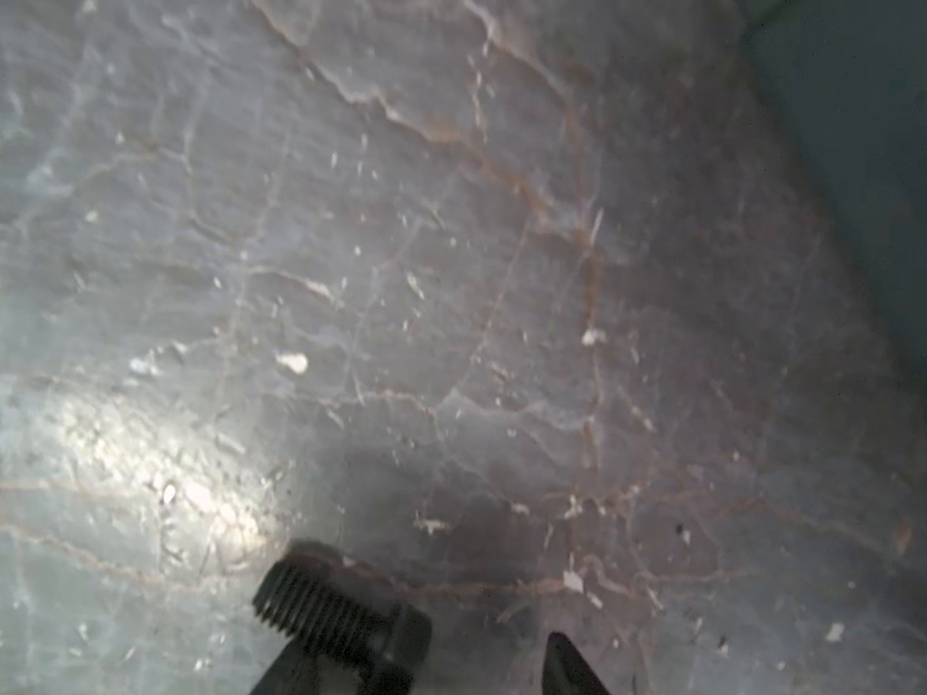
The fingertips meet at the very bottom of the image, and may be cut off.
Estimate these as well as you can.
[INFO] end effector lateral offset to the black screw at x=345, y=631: Left by 0.6 in
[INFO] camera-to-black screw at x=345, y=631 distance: 3.4 in
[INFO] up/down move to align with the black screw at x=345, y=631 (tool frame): Up by 0.6 in
